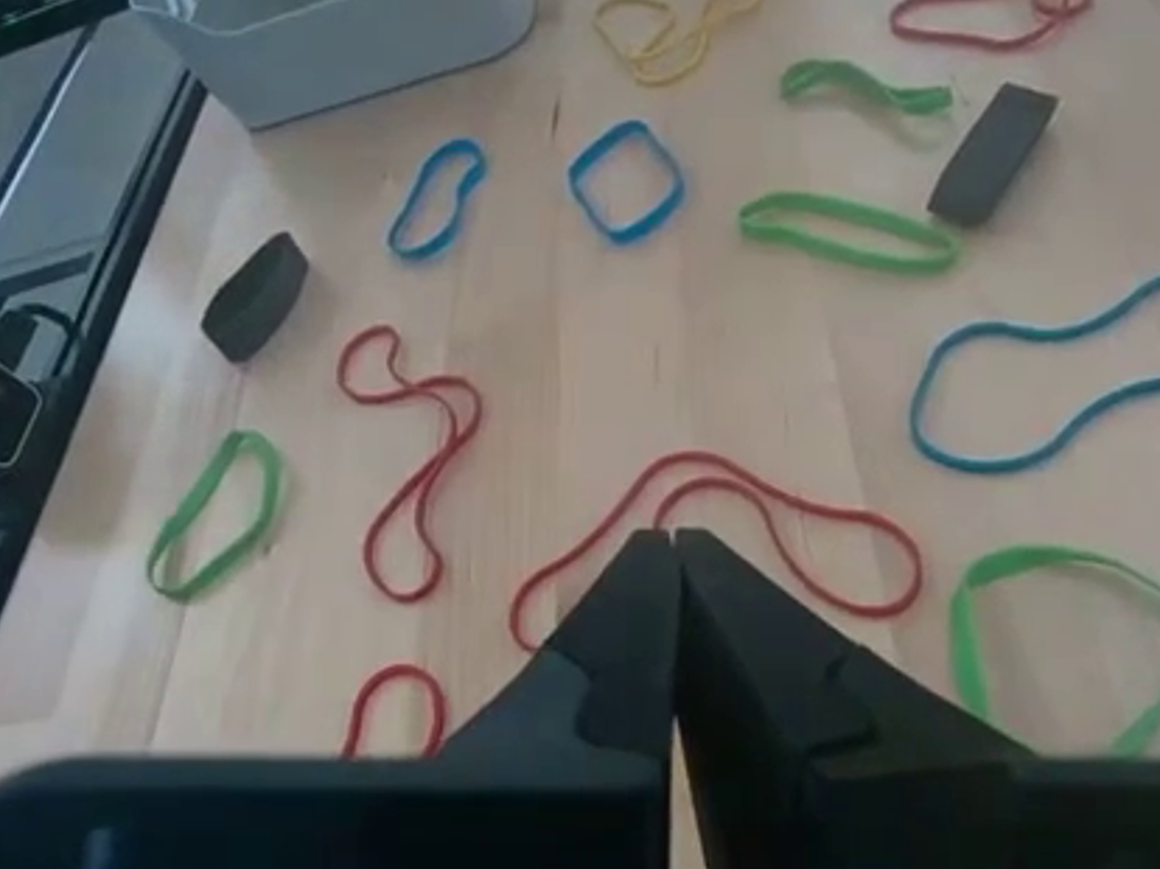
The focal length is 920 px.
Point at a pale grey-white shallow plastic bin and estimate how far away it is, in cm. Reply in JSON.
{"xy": [309, 18], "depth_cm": 44.2}
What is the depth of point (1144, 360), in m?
0.260
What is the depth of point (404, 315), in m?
0.377
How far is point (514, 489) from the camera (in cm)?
30.8
